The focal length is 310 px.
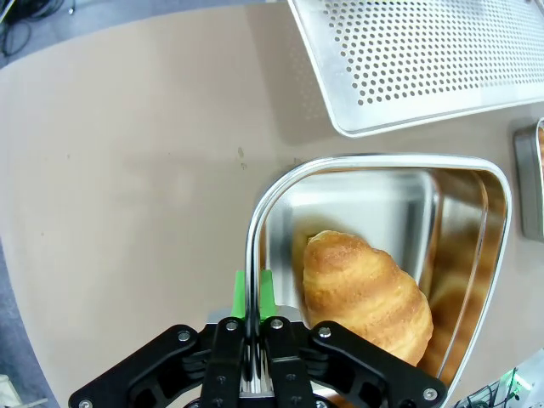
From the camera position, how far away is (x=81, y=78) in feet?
0.905

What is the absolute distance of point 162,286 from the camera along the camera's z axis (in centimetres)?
30.6

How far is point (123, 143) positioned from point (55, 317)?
0.748 feet

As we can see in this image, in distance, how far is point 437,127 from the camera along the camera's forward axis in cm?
32.5

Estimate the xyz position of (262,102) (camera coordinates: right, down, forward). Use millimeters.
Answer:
(-10, -108, 301)

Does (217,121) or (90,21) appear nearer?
(217,121)

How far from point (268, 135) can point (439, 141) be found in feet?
0.676

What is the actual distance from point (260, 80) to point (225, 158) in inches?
3.50

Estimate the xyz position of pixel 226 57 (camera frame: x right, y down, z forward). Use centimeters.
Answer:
(-4.7, -15.7, 29.3)

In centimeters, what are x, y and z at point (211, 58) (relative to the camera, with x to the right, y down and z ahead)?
(-6.3, -15.6, 29.1)

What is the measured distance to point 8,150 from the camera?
270 mm

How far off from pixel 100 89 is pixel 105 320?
10.09 inches

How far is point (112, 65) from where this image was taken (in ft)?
0.916

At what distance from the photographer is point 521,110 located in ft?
1.115

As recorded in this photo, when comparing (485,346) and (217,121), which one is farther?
(485,346)

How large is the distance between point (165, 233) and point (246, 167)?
4.22 inches

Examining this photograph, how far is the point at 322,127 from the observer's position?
310mm

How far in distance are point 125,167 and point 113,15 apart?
1.225 m

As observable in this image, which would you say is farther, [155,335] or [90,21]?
[90,21]

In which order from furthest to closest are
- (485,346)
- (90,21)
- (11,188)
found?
(90,21), (485,346), (11,188)

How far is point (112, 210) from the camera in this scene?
0.294 metres

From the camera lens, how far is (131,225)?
0.976 feet

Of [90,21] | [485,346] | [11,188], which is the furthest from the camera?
[90,21]
